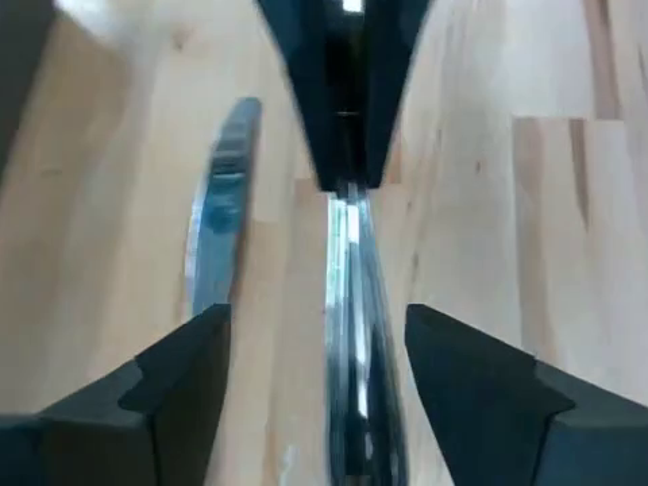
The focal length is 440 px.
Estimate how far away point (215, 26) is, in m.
0.22
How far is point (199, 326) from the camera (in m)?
0.09
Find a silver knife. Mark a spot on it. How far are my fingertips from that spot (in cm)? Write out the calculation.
Where the fingertips would meet: pixel (322, 323), depth ≈ 11.0 cm
Silver knife: pixel (216, 228), depth ≈ 18.3 cm
Ahead = object depth − fingertip depth = 18.3 − 11.0 = 7.3 cm
Right of the fingertips ≈ -3.7 cm
Down from the fingertips ≈ -2.6 cm
Total distance = √(ahead² + right² + down²) = √(7.3² + (-3.7)² + (-2.6)²) = 8.6 cm
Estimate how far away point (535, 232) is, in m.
0.17
